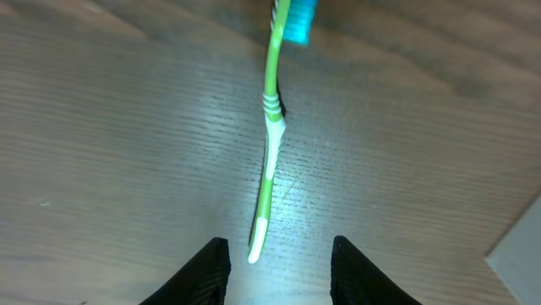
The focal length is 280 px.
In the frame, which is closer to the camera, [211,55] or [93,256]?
[211,55]

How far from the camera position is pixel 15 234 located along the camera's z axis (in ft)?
0.674

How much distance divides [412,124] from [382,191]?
0.049 m

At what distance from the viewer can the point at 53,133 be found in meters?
0.162

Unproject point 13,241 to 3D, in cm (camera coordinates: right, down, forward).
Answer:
(-20.0, 6.8, 21.0)

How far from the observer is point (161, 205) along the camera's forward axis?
0.189 metres

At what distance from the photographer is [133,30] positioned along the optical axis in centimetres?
13.3

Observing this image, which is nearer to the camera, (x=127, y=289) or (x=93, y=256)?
(x=93, y=256)

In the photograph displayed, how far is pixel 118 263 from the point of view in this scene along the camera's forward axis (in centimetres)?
22.1

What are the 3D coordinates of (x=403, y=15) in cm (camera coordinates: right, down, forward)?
(6.2, -6.5, 12.9)

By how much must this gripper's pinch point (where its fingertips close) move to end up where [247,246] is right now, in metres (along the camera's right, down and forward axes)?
(-0.018, 0.037, 0.113)

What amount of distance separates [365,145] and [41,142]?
0.197m

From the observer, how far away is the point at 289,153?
0.168 m

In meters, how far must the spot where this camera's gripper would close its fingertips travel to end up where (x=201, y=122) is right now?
0.090

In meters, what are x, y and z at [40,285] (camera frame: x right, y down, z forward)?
(-0.202, 0.115, 0.237)

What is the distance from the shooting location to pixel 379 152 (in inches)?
6.56

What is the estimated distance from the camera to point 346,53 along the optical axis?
0.138m

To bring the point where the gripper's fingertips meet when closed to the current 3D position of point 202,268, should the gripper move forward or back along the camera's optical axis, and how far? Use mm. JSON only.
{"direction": "back", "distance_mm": 19}

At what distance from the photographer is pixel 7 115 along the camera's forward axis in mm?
157

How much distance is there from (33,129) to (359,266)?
0.192 meters

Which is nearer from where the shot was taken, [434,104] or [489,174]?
[434,104]

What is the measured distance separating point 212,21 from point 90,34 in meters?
0.061

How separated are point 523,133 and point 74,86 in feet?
0.841

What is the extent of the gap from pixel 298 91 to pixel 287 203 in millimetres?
78

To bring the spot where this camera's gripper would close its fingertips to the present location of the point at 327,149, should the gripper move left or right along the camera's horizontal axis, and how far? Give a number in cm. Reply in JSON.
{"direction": "right", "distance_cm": 3.4}

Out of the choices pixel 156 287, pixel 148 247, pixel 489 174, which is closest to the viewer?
pixel 489 174

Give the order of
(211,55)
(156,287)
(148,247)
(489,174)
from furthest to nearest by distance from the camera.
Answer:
(156,287) > (148,247) > (489,174) > (211,55)
